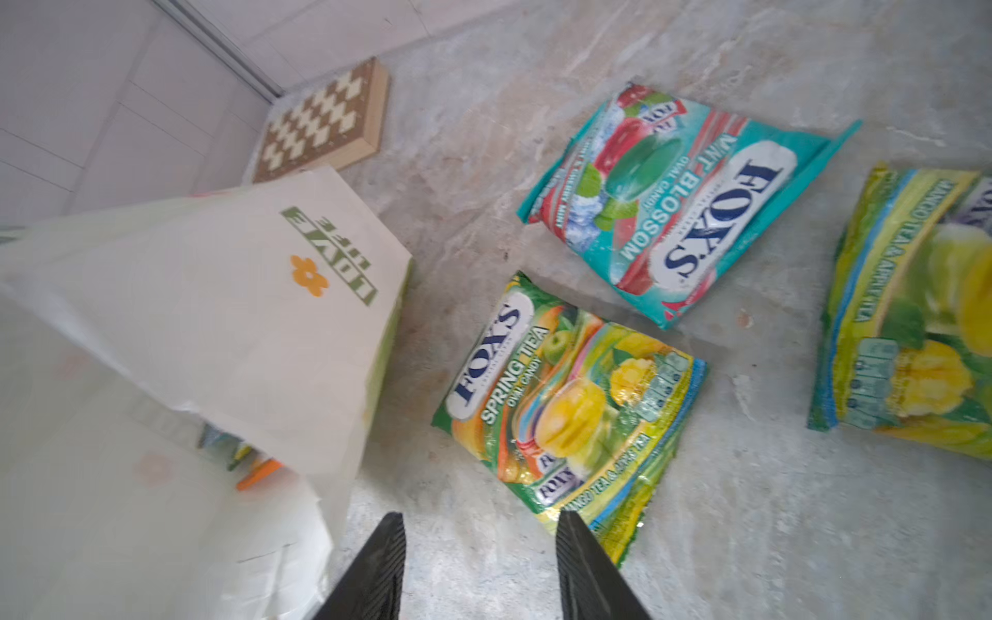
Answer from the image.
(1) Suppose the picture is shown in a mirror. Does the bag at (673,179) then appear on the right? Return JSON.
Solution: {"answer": "no"}
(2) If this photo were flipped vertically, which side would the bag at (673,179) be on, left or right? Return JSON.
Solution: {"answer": "right"}
